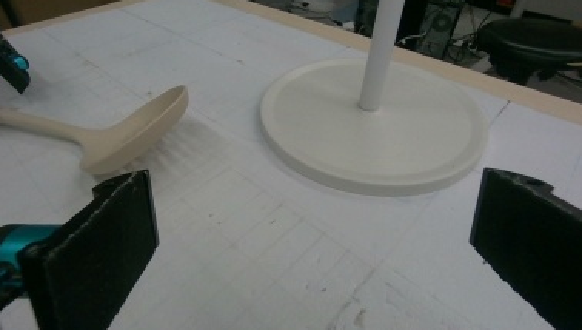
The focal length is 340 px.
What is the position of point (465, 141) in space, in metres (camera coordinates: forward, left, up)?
(0.282, -0.144, 0.020)

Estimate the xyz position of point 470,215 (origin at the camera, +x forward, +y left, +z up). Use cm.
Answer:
(24.2, -12.7, -3.6)

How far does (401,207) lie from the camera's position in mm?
246

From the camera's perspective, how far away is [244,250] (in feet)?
0.713

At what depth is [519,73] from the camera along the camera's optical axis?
3.247ft

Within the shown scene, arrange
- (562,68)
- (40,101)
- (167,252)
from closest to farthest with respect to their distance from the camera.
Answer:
(167,252), (40,101), (562,68)

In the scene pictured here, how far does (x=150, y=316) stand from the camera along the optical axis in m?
0.184

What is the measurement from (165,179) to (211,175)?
0.121ft

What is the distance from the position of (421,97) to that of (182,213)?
0.247 m

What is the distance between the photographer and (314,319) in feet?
0.608

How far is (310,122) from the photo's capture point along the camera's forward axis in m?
0.302

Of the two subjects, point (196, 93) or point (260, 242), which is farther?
point (196, 93)

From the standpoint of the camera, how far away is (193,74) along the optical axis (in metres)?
0.393

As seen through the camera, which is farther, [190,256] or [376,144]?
[376,144]

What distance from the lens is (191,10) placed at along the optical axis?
0.555 meters

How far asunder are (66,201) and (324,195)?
195 millimetres

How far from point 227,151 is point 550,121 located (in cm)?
30.6
